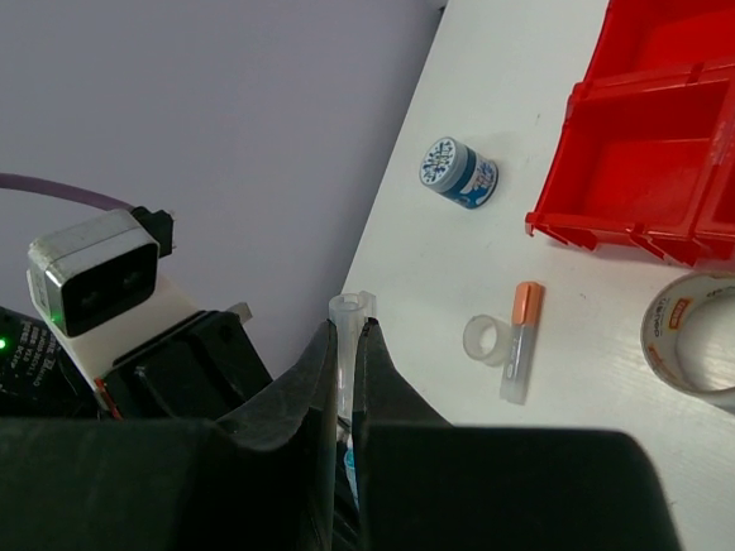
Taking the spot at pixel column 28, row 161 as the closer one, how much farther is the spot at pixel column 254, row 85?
The depth gap between the spot at pixel column 28, row 161 and the farther spot at pixel column 254, row 85 is 12.6 cm.

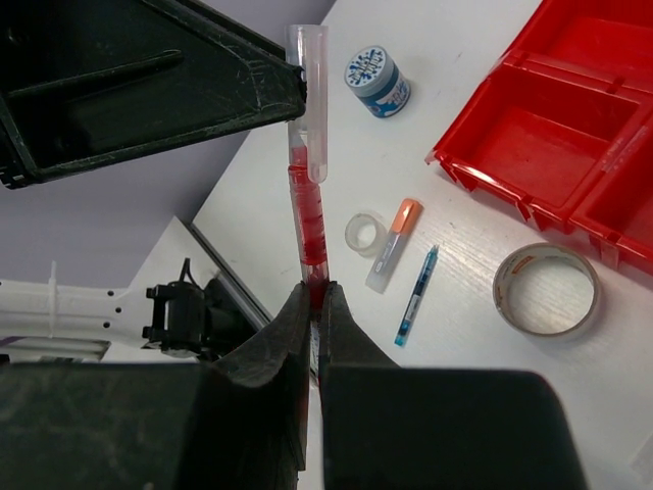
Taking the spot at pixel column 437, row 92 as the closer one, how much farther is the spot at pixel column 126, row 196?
The depth gap between the spot at pixel column 437, row 92 and the farther spot at pixel column 126, row 196 is 17.5 cm.

